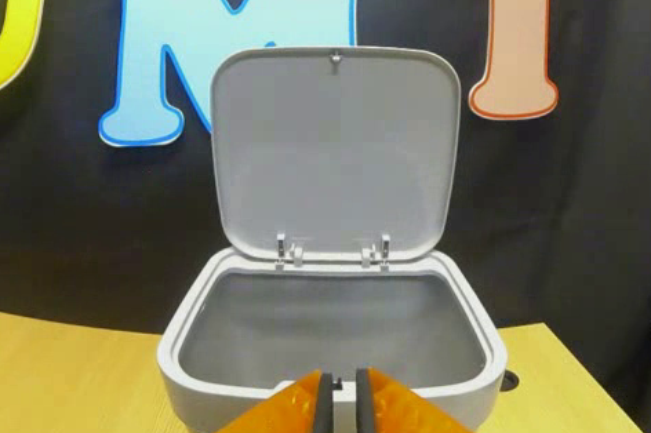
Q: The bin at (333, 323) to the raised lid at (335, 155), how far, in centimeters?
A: Straight line: 19.5cm.
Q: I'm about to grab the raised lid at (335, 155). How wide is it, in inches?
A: Around 7.9in, I'd say.
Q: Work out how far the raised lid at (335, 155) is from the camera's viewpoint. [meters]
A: About 0.351m from the camera.
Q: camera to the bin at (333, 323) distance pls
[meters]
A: About 0.419m from the camera.
